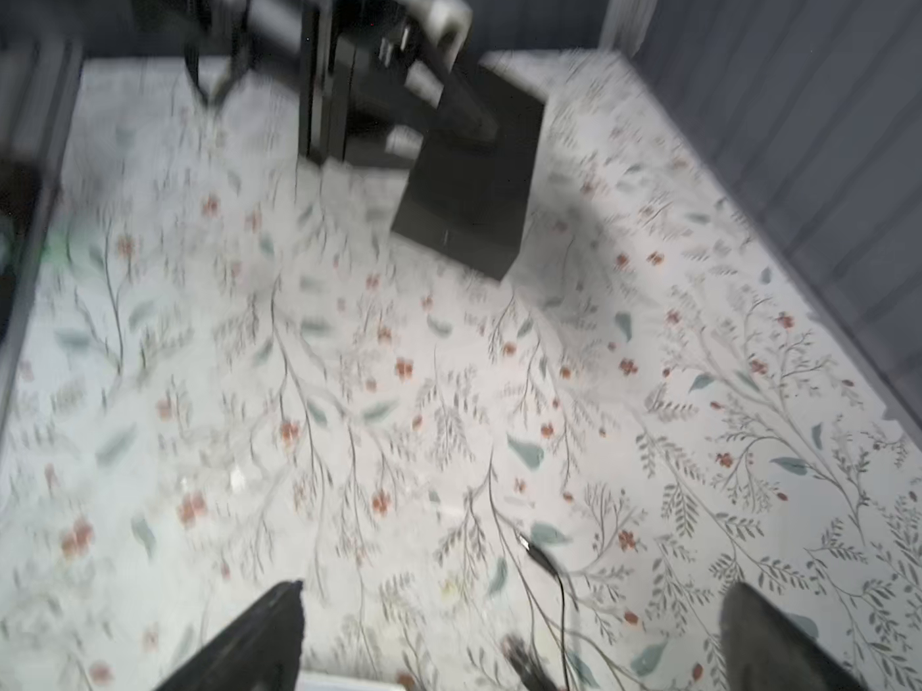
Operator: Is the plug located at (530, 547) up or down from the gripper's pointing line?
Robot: Down.
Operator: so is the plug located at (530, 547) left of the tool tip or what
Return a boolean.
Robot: False
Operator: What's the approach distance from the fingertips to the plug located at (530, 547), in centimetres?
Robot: Around 16.3 cm.
